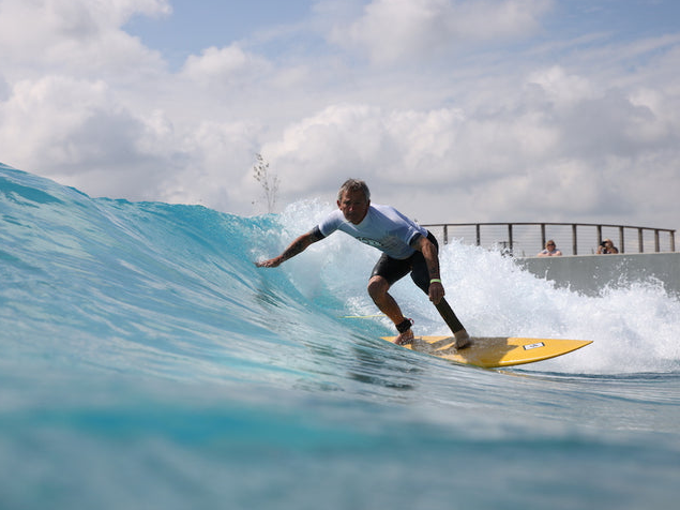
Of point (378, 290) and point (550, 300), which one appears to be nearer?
point (378, 290)

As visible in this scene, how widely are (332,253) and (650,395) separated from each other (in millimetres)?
5955

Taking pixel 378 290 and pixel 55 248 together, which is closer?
pixel 55 248

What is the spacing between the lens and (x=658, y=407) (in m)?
2.80

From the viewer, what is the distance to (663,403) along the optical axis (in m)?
3.10

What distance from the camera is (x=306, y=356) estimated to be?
2879 mm

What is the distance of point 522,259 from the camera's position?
14001 mm

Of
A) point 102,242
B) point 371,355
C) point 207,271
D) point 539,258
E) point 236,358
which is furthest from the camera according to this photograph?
point 539,258

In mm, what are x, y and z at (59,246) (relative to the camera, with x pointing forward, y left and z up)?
(3853, 1876, 54)

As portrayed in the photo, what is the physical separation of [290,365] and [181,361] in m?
0.49

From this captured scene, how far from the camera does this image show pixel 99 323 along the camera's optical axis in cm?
250

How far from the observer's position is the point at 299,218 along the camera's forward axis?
371 inches

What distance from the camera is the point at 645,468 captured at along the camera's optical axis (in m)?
1.44

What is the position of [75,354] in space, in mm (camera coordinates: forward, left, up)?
(1963, 904, -339)

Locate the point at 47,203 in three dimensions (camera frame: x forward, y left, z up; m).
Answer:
(5.08, 2.57, 0.46)

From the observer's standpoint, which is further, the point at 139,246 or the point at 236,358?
the point at 139,246

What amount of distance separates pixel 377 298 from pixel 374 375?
2586 millimetres

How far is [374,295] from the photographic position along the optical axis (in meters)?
5.31

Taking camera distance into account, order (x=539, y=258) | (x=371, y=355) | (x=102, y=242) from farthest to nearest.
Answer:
(x=539, y=258) → (x=102, y=242) → (x=371, y=355)

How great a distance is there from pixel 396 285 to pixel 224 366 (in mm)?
6795

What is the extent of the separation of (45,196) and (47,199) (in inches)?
3.9

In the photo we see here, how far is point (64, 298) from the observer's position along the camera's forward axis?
2.73m

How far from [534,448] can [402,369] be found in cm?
176
